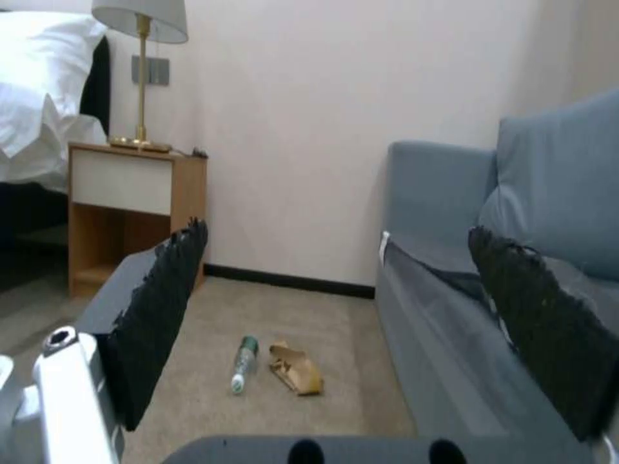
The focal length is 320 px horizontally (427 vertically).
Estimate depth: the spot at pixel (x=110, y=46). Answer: Approximately 146.1cm.
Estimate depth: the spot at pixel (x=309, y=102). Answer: Approximately 147.4cm.
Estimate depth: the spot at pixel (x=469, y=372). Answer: Approximately 46.3cm.
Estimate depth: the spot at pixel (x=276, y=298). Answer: Approximately 141.6cm.
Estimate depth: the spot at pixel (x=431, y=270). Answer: Approximately 72.3cm.
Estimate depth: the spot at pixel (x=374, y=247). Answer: Approximately 152.2cm.
